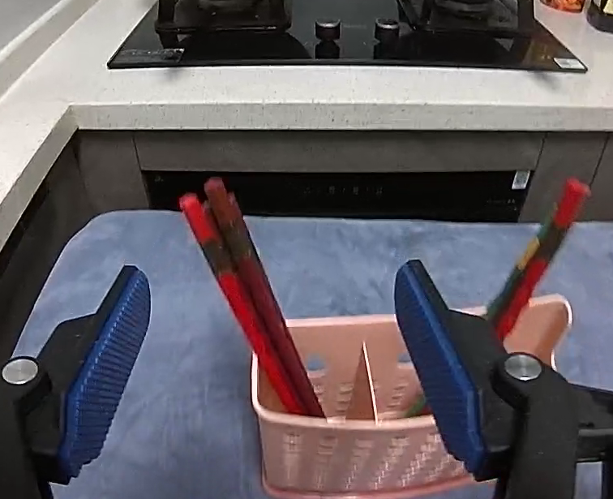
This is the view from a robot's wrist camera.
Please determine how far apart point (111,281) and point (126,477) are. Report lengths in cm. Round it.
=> 20 cm
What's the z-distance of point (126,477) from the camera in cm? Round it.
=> 33 cm
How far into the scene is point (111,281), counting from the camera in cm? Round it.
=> 47 cm
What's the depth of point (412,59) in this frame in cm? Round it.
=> 69 cm
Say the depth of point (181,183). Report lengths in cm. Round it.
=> 71 cm
